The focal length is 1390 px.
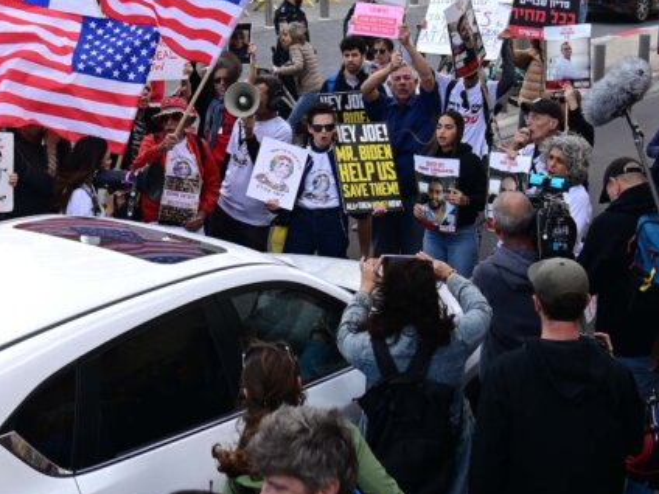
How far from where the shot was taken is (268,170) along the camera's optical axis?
30.1 ft

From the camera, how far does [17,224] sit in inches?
234

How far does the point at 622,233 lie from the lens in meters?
6.84

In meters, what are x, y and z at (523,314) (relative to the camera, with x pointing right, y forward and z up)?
(0.86, 6.34, -0.30)

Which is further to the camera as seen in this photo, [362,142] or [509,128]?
[509,128]

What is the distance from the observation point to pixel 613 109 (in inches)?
341

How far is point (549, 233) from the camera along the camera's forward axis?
708 cm

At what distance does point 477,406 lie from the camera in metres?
5.20

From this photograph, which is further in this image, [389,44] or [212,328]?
[389,44]

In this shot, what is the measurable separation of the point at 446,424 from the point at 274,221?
4.55m

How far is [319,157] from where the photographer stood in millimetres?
9247

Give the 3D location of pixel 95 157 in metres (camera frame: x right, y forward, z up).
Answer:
(-1.55, 9.07, 0.59)

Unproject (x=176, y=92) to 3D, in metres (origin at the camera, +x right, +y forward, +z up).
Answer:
(-1.30, 11.67, 1.31)

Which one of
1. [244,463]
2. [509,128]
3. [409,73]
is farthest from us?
[509,128]

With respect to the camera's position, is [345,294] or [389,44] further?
[389,44]

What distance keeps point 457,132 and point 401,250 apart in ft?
3.76

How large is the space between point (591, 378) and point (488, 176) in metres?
4.91

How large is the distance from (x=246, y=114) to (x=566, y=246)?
128 inches

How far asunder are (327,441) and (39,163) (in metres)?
5.70

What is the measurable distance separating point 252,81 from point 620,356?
4.42 meters

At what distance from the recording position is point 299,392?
473 centimetres

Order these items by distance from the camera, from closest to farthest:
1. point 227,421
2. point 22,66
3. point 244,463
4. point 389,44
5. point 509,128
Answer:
point 244,463 → point 227,421 → point 22,66 → point 389,44 → point 509,128

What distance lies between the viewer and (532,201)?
706 centimetres
